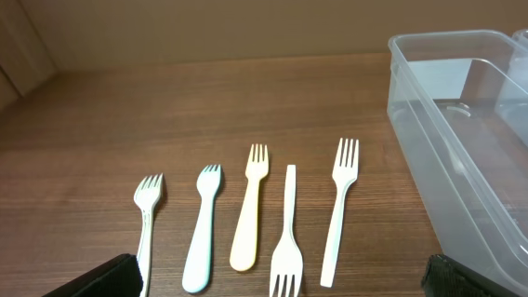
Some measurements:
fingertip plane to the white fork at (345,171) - 23 centimetres.
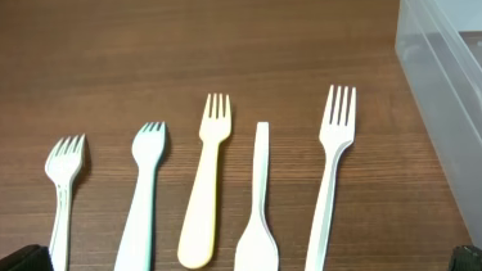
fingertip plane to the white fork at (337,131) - 23 centimetres.
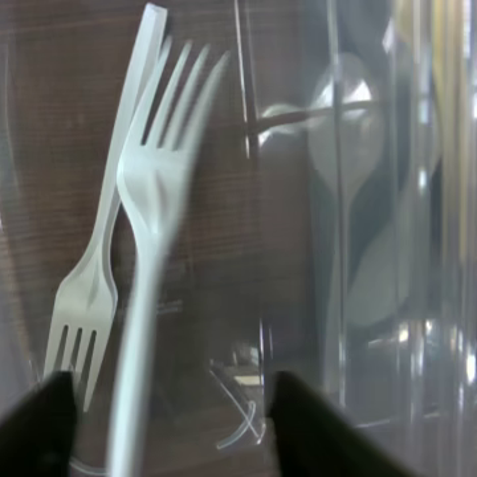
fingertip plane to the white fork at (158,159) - 12 centimetres.
